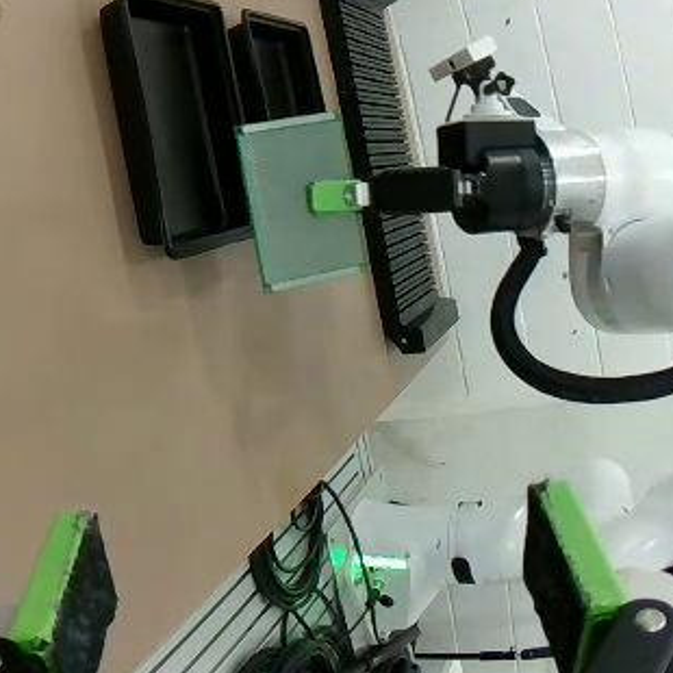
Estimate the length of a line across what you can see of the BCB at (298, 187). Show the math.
Actual size ≈ 12.0 cm
Edges: (286, 117), (316, 283)
Size in the image = √((316 − 286)² + (283 − 117)²) = 169 px
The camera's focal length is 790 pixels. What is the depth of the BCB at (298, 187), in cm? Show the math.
Distance = focal length × actual size ÷ size in the image = 790 × 12.0 ÷ 169 = 56.1 cm
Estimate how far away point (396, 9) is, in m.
2.057
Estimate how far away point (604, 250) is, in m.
0.605
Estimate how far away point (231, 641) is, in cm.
78.8
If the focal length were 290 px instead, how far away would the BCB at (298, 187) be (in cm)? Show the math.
Distance = focal length × actual size ÷ size in the image = 290 × 12.0 ÷ 169 = 20.6 cm
